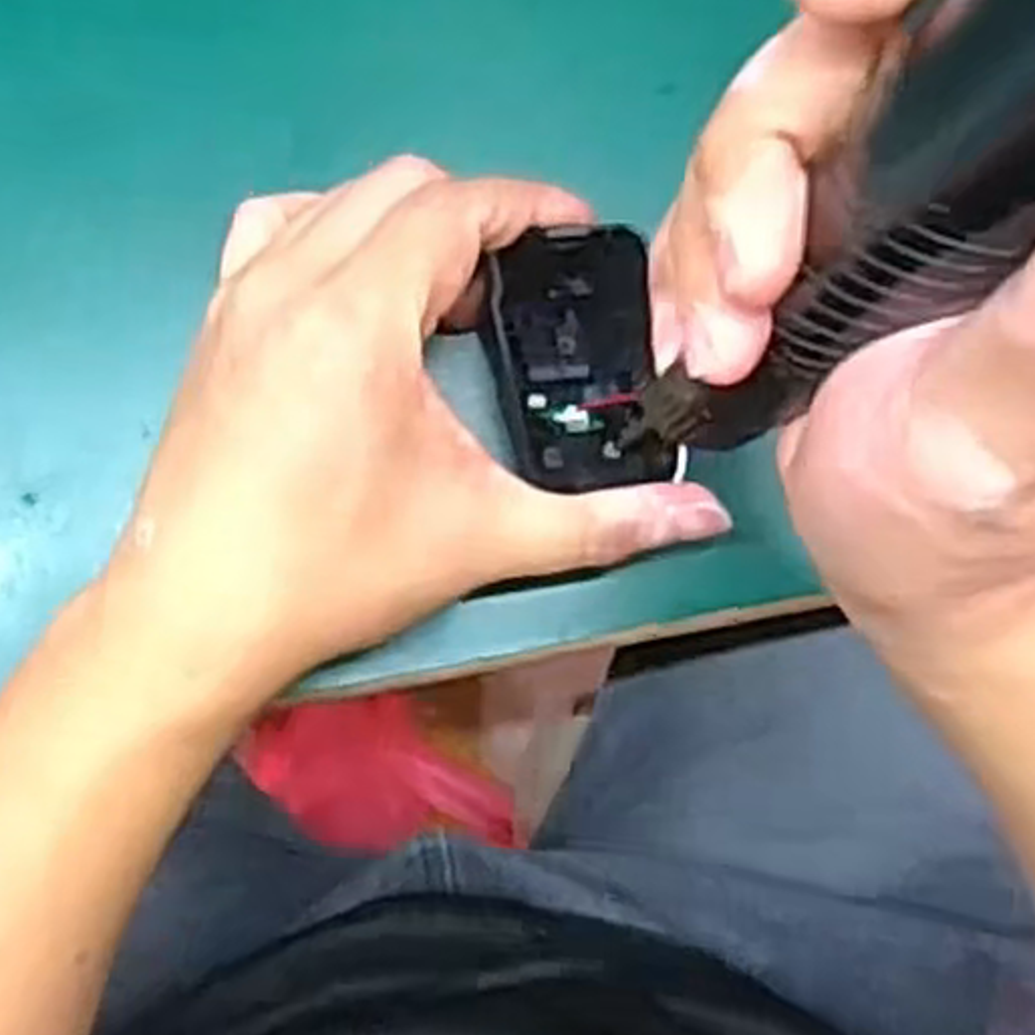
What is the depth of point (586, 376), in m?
0.377
